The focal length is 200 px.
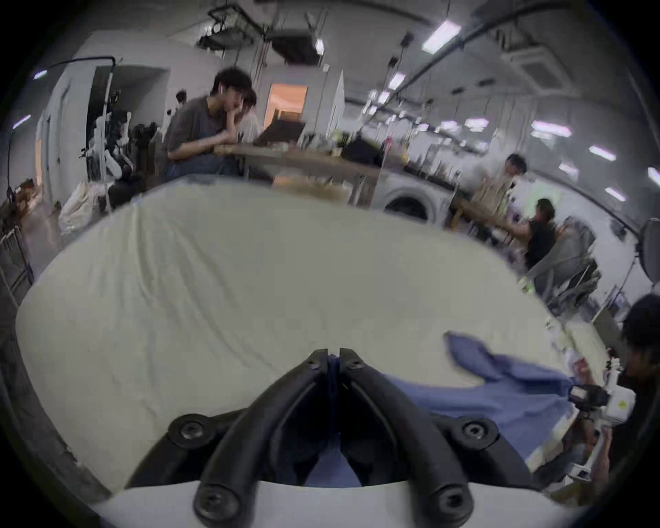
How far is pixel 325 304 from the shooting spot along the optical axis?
1.188 feet

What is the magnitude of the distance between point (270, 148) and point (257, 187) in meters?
0.261

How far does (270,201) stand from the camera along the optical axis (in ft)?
2.367

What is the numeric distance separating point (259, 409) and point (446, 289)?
588 mm

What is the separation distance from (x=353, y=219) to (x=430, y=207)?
0.820 meters

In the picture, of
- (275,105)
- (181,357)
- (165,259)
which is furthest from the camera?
(275,105)

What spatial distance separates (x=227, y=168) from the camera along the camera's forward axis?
0.962 m

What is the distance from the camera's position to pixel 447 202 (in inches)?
48.01

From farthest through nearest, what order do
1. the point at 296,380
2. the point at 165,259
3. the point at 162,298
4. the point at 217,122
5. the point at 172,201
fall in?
the point at 217,122, the point at 172,201, the point at 165,259, the point at 162,298, the point at 296,380

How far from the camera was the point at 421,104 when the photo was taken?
5464mm

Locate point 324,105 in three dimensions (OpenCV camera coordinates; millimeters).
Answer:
(-172, -4560, 4382)

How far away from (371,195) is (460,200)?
0.747 m

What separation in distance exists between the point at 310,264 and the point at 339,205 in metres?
0.549

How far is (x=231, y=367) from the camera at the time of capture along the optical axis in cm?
22.1

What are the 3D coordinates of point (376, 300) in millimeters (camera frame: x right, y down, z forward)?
(98, 77, 405)

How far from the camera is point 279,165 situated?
1.031 m

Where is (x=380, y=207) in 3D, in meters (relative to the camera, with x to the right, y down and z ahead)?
(0.347, -0.395, 1.296)

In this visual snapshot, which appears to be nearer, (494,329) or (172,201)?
(494,329)

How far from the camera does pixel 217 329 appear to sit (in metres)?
0.258

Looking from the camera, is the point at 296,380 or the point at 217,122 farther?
the point at 217,122

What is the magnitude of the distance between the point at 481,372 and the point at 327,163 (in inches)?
43.14

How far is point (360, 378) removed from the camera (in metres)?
0.077

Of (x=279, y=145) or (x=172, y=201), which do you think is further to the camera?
(x=279, y=145)
